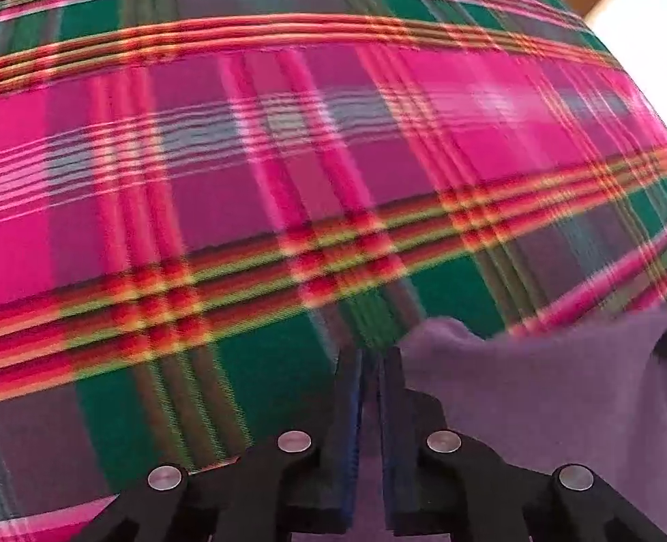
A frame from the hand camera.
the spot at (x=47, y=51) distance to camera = 14.9 centimetres
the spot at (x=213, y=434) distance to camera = 11.9 centimetres
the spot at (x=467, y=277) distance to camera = 16.9 centimetres
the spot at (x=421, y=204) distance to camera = 17.7 centimetres
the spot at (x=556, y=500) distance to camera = 6.3 centimetres
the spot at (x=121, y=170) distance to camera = 14.1 centimetres
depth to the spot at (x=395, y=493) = 7.1 centimetres
